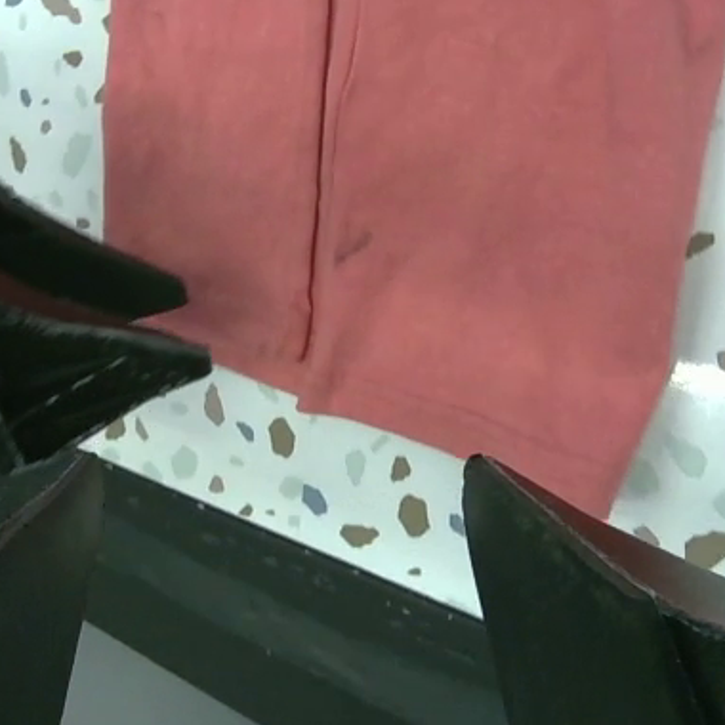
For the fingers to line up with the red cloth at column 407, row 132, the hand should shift 4.5 centimeters right.
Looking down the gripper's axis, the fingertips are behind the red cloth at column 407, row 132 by 16.6 centimeters.
